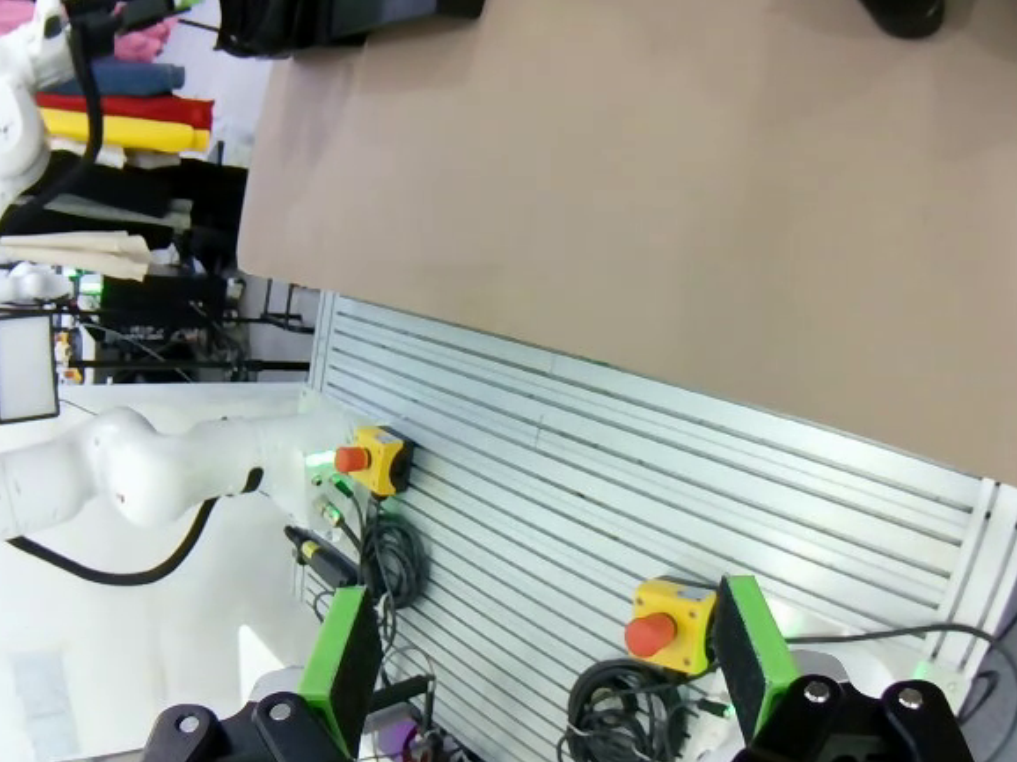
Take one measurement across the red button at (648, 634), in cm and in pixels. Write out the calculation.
Real span ≈ 4.7 cm
Opposite edges: (626, 646), (672, 623)
Span in pixels = sqrt((672 - 626)^2 + (646 - 623)^2) = 51 px
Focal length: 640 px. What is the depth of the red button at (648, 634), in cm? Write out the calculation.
Depth = focal length * real span / span in pixels = 640 * 4.7 / 51 = 59.0 cm
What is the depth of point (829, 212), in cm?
39.8
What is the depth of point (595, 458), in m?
0.701
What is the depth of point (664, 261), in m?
0.484
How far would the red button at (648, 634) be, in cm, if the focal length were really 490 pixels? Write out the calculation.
Depth = focal length * real span / span in pixels = 490 * 4.7 / 51 = 45.2 cm
